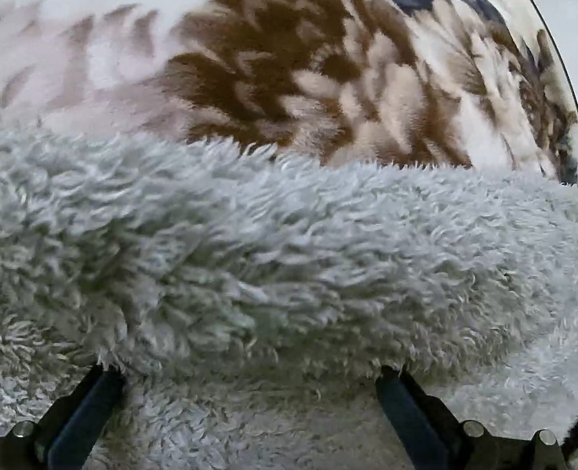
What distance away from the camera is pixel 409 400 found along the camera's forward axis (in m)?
0.081

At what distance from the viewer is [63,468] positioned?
44 millimetres

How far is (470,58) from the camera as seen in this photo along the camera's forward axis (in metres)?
0.177

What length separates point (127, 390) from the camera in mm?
81

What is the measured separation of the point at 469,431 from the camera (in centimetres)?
6.0

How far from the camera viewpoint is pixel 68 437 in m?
0.050

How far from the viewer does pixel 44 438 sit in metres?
0.045
